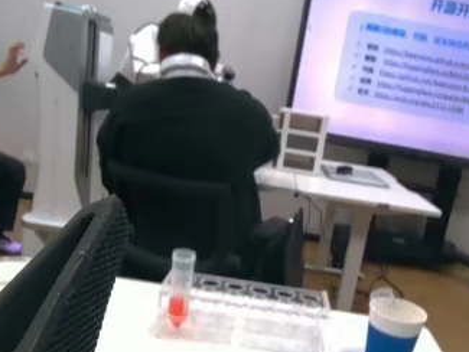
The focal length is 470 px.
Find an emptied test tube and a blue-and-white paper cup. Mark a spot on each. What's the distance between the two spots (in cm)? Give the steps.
Emptied test tube: at (182, 256), depth ≈ 64.4 cm
Blue-and-white paper cup: at (397, 316), depth ≈ 65.0 cm
Gap across the image ≈ 30.9 cm
Depth gap = 65.0 - 64.4 = 0.6 cm
Straight-line distance = √(gap across the image² + depth gap²) = √(30.9² + 0.6²) = 30.9 cm
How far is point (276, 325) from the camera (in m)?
0.704
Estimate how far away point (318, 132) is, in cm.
224.0
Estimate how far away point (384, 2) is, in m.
2.957
